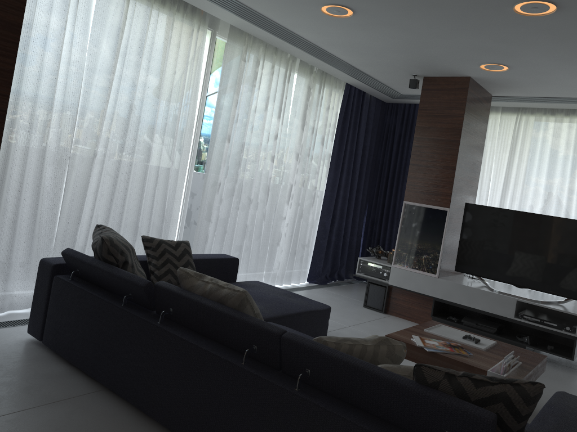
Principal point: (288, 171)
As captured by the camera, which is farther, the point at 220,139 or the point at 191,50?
the point at 220,139

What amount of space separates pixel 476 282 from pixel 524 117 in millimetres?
2292

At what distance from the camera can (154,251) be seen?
345cm

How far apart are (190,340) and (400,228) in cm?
344

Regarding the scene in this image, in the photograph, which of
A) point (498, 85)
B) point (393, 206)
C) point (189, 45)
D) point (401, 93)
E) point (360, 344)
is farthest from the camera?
point (393, 206)

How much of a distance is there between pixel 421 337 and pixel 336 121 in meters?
3.44

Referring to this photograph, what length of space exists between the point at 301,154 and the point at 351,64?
3.80ft

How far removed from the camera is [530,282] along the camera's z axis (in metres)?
4.60

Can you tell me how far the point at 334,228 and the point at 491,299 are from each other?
2.29 metres

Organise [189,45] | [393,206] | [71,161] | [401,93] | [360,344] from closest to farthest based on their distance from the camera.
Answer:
1. [360,344]
2. [71,161]
3. [189,45]
4. [401,93]
5. [393,206]

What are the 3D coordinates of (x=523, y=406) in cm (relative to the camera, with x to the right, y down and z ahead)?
(76, 76, 161)

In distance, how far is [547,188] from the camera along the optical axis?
19.0ft

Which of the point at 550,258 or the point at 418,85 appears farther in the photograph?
the point at 418,85

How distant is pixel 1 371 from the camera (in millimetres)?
2563

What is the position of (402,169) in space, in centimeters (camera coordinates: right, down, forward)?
(158, -3, 691)

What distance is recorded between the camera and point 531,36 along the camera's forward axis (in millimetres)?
3655

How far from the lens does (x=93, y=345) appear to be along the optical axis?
2616 millimetres

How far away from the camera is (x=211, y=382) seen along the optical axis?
2.08 metres

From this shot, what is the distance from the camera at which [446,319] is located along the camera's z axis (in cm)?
487

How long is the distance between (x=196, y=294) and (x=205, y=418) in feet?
1.75

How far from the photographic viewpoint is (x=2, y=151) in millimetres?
3246

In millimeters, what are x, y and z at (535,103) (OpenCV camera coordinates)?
(2819, -782, 5678)

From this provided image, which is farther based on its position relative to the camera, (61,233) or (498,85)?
(498,85)
